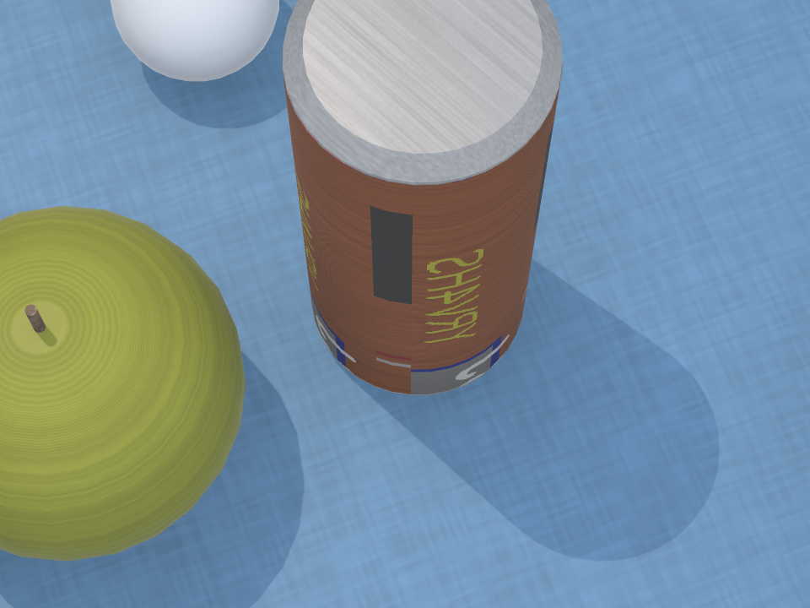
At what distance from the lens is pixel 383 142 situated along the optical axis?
14.10 inches

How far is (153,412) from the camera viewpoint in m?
0.41

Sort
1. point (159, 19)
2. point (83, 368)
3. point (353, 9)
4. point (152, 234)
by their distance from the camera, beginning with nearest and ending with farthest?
point (353, 9), point (83, 368), point (152, 234), point (159, 19)

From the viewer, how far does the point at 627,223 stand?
1.634 feet

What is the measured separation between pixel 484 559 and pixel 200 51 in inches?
5.62

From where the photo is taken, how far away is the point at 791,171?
503 mm

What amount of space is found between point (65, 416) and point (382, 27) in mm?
108

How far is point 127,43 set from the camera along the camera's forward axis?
0.49 m

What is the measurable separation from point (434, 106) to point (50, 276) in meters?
0.10

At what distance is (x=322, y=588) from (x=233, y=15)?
141 millimetres

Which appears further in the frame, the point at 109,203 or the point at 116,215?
the point at 109,203

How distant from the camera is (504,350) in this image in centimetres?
47.8

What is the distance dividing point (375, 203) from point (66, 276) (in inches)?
3.14

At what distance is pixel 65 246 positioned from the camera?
0.42 metres

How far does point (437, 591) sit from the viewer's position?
46.4 centimetres

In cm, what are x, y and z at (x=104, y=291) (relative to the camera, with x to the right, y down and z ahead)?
(-6.4, -0.3, 41.4)

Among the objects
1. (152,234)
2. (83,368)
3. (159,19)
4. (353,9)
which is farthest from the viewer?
(159,19)

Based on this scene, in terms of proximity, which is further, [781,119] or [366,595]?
[781,119]

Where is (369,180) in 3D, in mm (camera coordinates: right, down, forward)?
(-7, -23, 363)

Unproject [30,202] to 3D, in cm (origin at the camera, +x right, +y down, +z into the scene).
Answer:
(-9.6, -2.6, 50.0)

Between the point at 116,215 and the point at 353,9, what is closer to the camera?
the point at 353,9

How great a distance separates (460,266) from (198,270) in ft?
0.22

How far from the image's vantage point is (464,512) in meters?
0.47
